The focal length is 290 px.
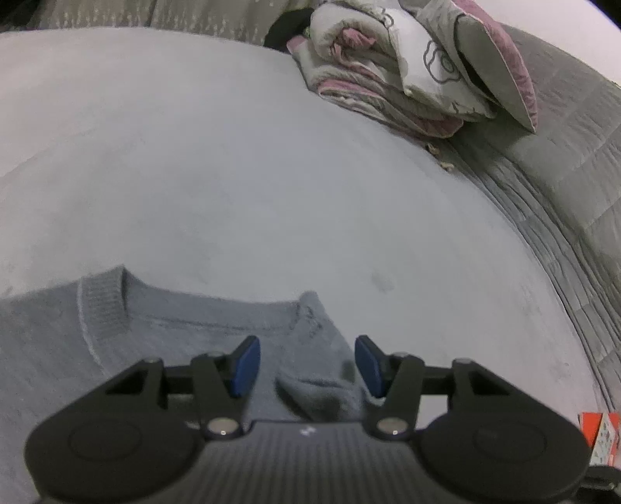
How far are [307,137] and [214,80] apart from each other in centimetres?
23.7

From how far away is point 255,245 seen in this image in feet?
0.727

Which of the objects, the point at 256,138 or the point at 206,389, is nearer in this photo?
the point at 206,389

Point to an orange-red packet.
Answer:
(599,434)

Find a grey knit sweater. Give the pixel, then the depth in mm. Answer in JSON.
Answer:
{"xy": [174, 341], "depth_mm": 147}

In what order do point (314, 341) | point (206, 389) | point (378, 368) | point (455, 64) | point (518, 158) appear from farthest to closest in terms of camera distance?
point (518, 158)
point (455, 64)
point (314, 341)
point (378, 368)
point (206, 389)

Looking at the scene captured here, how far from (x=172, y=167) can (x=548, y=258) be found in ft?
2.563

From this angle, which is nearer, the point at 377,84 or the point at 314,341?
the point at 314,341

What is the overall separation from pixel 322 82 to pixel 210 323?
27.84 inches

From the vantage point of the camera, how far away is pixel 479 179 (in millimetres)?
710

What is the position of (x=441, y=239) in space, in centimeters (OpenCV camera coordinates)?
(18.8, -4.8, 37.7)

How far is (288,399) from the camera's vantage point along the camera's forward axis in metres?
0.153

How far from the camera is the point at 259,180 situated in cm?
28.0

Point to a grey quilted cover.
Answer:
(562,186)

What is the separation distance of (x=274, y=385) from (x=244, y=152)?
0.837 feet

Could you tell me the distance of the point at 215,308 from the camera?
0.172 metres

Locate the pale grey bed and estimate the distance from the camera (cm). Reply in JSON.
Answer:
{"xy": [252, 186], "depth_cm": 26.9}

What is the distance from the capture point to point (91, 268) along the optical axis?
146 mm

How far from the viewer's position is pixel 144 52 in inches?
17.43

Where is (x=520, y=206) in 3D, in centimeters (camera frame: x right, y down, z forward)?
(57.0, -18.1, 60.8)

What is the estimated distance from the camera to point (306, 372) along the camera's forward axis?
164 mm
